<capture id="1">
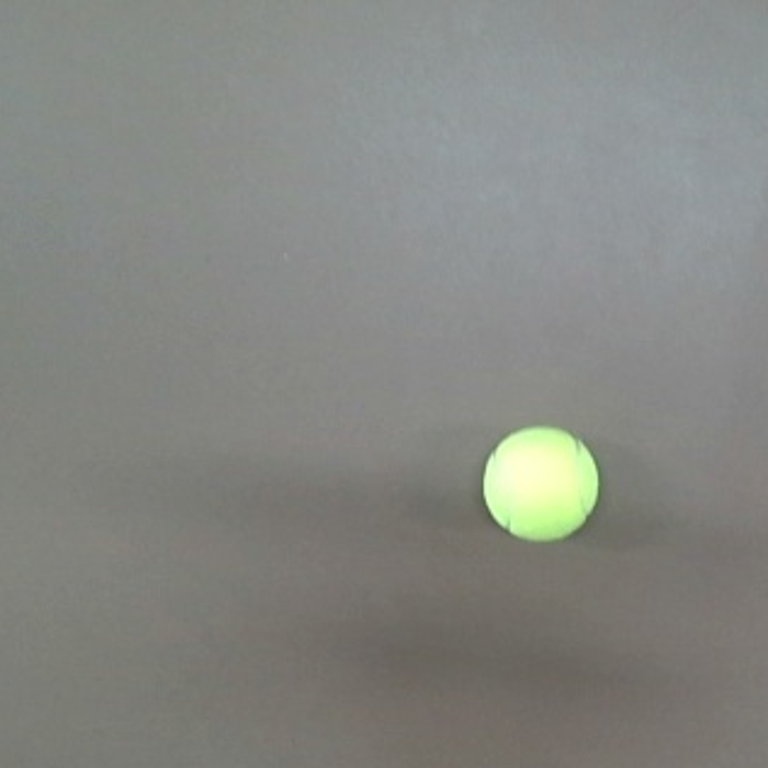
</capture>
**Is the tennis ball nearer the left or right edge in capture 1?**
Right

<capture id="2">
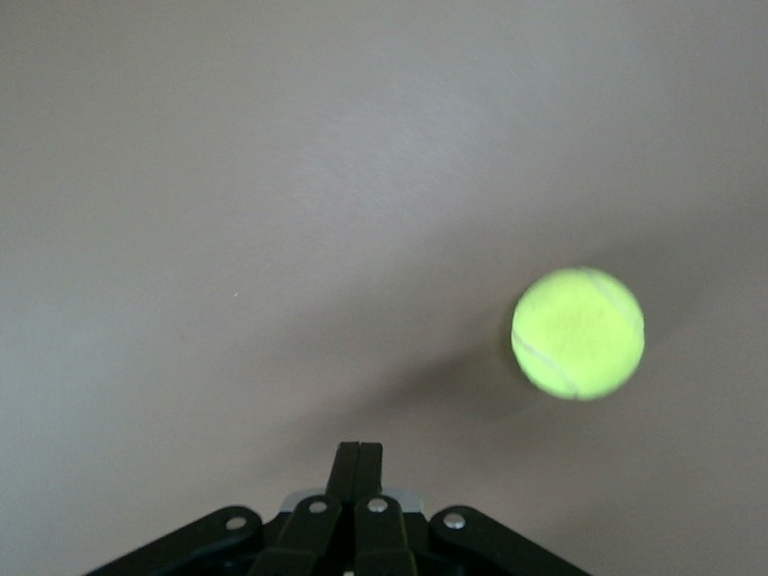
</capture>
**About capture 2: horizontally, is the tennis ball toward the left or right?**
Right

